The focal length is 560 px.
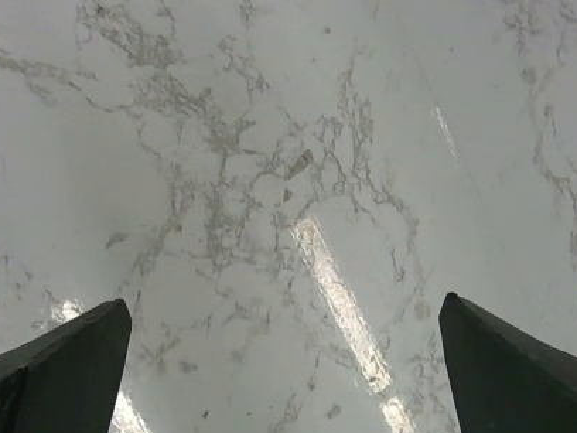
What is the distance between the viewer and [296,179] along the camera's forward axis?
369 millimetres

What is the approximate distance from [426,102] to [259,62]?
0.12 m

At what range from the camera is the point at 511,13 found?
1.365ft

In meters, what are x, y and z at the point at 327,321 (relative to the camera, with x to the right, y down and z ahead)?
(0.026, 0.071, 0.372)

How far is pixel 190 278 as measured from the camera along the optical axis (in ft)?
1.14

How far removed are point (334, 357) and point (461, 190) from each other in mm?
150

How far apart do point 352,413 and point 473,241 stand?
150 millimetres

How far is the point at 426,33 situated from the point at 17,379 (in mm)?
374

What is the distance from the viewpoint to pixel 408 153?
0.39 meters

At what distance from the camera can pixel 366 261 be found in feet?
1.25

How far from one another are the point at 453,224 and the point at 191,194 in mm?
187

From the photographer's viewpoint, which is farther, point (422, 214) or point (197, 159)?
point (422, 214)

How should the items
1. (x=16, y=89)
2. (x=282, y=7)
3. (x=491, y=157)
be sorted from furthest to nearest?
(x=491, y=157) → (x=282, y=7) → (x=16, y=89)

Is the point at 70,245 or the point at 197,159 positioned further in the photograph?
the point at 197,159

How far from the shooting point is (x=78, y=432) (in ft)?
0.36

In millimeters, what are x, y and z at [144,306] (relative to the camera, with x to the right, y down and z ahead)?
(-89, 56, 341)

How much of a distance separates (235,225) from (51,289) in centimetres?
11.7

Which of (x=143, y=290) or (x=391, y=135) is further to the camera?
(x=391, y=135)

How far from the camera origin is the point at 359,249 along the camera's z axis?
1.243ft

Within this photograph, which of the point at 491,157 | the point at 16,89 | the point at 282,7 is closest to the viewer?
the point at 16,89

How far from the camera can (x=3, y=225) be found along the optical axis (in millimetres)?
322

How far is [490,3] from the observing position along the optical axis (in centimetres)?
41.1

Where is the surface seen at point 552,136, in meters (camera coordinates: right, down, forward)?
(0.200, -0.061, 0.422)
